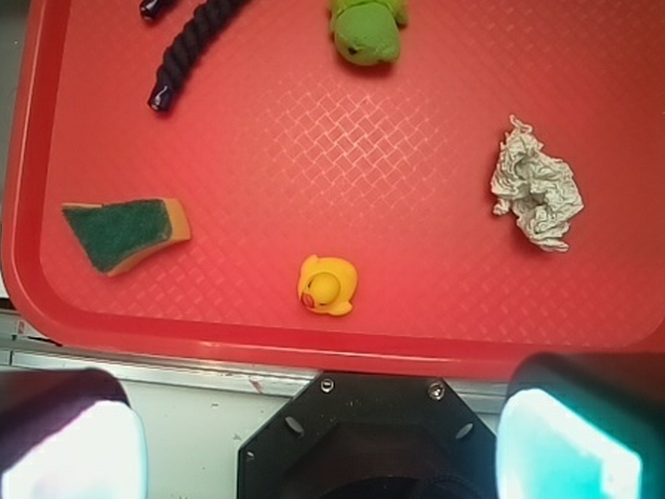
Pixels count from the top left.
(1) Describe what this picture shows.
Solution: A camera looks down past a gripper at several small items, including toys, a sponge and a crumpled wad, spread out on a tray.
(2) What is the Euclidean distance between the sponge at x=123, y=233 and the duck at x=325, y=283, in centimetres?
Solution: Around 11.2 cm, point to point.
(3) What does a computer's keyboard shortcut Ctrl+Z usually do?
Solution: Undoes the last action
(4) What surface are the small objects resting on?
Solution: They are on a red plastic tray with a textured surface.
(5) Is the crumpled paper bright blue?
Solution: No, it's whitish.
(6) Work out how far the duck at x=325, y=283 is from the camera's viewpoint. I need it in centimetres.
Solution: 26.3 cm or so.
(7) Quick one: depth of the spot at x=347, y=443, in centimetres?
Solution: Approximately 24.7 cm.
(8) Depth of the sponge at x=123, y=233 from the viewer, in centimetres?
Solution: It's about 25.6 cm away.
